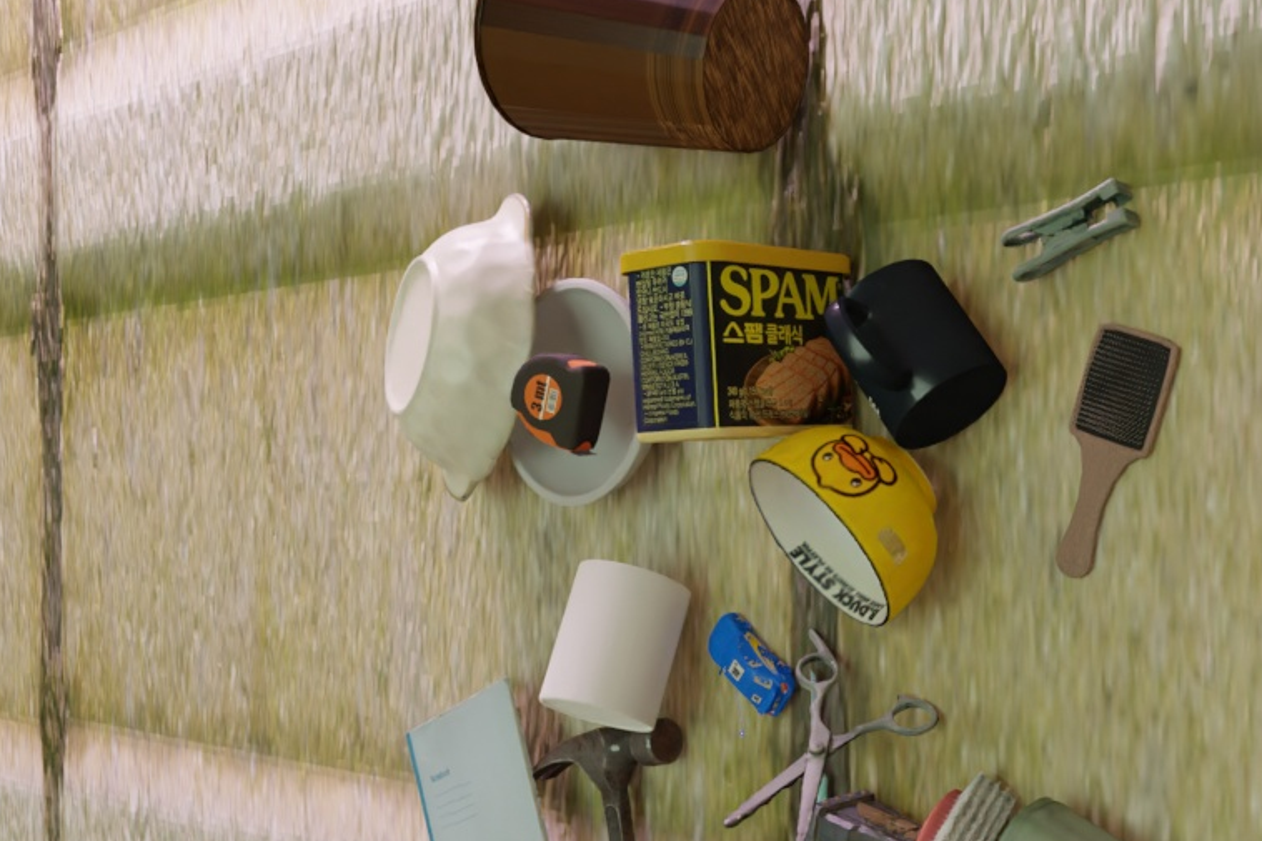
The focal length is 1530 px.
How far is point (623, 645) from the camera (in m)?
0.95
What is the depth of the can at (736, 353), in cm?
87.4
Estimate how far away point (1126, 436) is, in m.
0.79
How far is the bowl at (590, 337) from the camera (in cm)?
101.8
